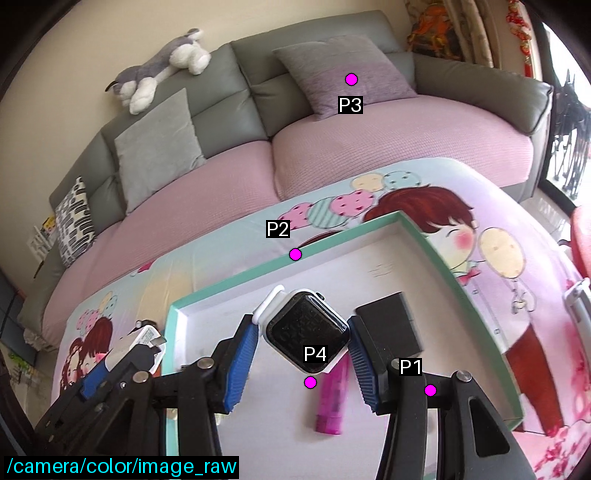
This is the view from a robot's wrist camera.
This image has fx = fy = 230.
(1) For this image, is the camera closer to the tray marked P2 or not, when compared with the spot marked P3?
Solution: Yes
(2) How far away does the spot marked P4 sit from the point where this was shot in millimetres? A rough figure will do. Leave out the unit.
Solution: 174
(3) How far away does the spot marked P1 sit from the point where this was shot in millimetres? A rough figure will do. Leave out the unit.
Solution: 64
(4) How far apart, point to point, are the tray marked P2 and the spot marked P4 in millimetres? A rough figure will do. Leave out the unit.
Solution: 129
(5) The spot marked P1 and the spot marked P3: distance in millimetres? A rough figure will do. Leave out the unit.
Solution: 848
